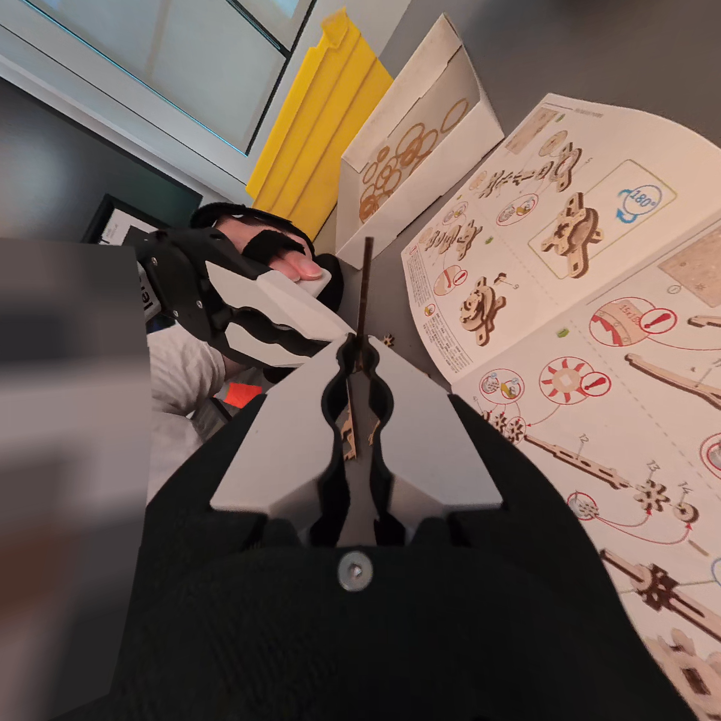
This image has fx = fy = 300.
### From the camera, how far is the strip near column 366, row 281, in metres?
0.125 metres

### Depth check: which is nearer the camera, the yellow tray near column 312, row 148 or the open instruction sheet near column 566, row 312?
the open instruction sheet

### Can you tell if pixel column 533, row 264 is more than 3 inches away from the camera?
yes

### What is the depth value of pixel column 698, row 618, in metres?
0.090 metres

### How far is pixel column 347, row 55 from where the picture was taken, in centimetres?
33.9 centimetres

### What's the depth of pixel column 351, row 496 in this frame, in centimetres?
22.8 centimetres

